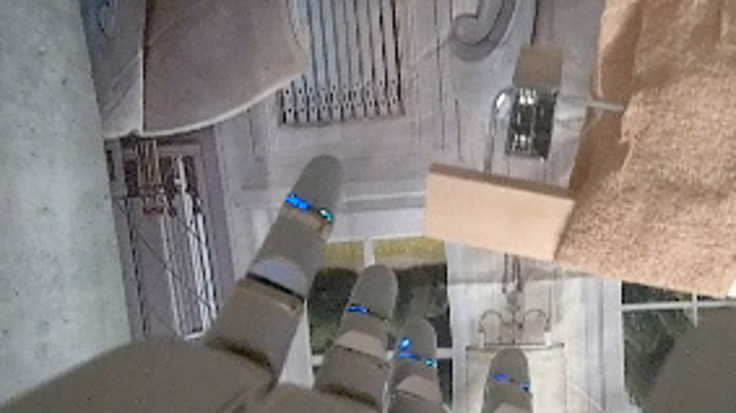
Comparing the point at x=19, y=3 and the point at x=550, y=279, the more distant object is the point at x=19, y=3.
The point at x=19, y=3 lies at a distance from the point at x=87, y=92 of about 3.7 inches.
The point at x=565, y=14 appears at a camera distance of 23.4 inches.
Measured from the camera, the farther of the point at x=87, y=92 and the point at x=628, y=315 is the point at x=87, y=92.
